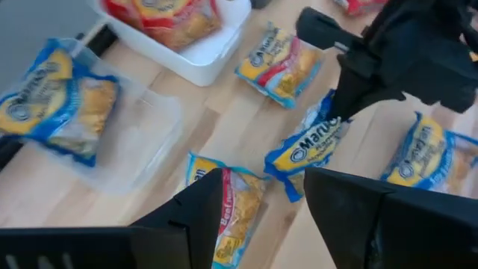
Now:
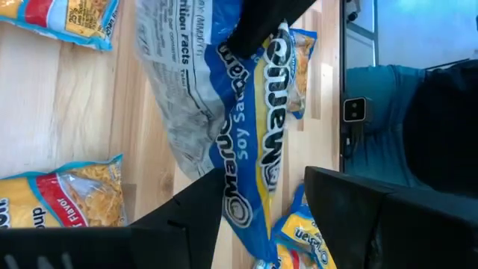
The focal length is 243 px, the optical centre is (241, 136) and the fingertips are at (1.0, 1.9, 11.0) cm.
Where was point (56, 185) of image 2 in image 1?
[229, 176]
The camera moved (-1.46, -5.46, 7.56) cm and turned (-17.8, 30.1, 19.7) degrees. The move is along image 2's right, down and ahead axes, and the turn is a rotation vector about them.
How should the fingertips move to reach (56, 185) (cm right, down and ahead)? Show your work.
Match in image 1: (229, 176)
Lens distortion: small
With the camera's turn undone = (229, 176) rotated by (17.8, -30.1, -19.7) degrees = (90, 127)
Parallax in y = 127 - 185 = -58 px
Pixels from centre = 127 - 136 = -9 px
Depth = (focal length * move down - pixels from centre * move ahead) / parallax = (243 * (-5.46) - (-9) * 7.56) / (-58) = (-1326.78 - (-68.04)) / (-58) = -1258.74 / (-58) = 21.7 cm
Right of the camera ≈ -16.8 cm
Down from the camera ≈ 4.4 cm
From the fingertips = (right, down, depth) - fingertips = (-16.8, 4.4, 21.7) - (1.0, 1.9, 11.0) = (-17.8, 2.5, 10.7) cm
Between the fingers? no
